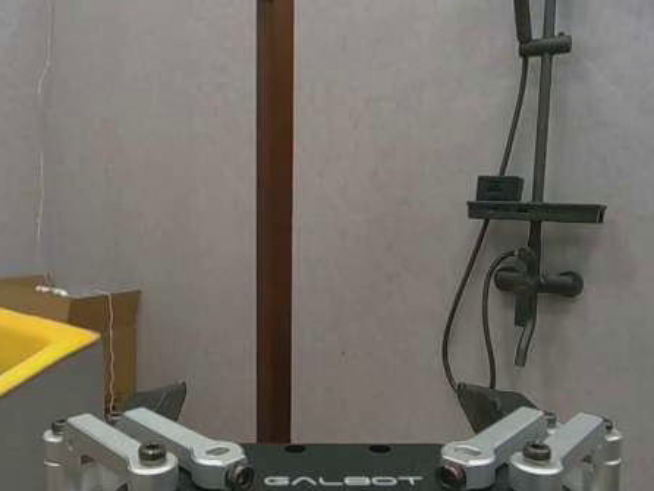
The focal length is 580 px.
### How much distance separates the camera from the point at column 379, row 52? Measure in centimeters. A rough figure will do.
Roughly 158 cm.

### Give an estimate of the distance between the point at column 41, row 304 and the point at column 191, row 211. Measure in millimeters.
Roughly 635 mm.

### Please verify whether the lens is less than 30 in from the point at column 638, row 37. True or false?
False.

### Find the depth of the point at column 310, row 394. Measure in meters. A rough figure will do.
Roughly 1.76 m.

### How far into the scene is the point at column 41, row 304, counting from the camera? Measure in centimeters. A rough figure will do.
Roughly 198 cm.

